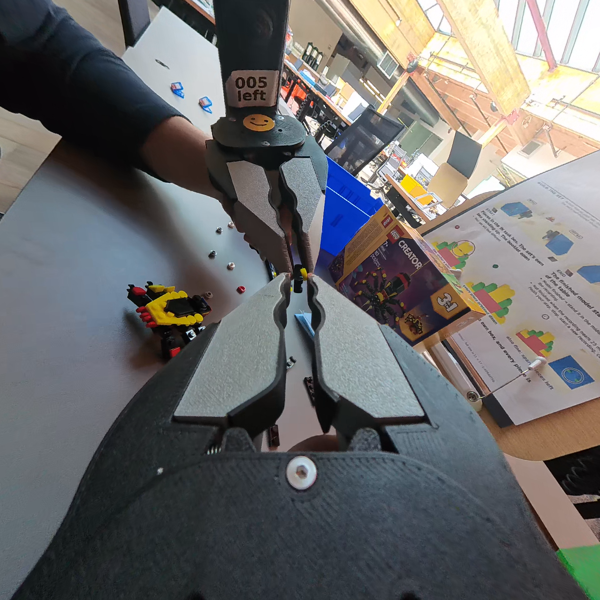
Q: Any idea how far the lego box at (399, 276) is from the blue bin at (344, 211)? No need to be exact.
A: 6 inches
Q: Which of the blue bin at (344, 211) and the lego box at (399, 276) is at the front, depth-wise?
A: The lego box
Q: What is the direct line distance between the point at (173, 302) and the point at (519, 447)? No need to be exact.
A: 15 inches
